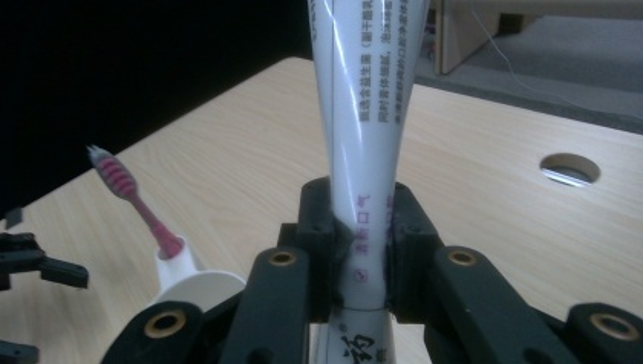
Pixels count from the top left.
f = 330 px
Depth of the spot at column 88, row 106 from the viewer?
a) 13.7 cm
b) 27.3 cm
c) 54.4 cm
c

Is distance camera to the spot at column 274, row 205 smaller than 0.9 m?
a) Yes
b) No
a

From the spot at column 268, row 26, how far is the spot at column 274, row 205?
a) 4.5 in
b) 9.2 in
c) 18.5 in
c

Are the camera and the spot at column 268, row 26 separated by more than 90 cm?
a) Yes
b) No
b

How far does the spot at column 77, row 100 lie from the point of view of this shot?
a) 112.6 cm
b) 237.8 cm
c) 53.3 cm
c

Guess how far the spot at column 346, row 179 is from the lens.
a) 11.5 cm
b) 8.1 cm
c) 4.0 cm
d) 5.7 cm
b

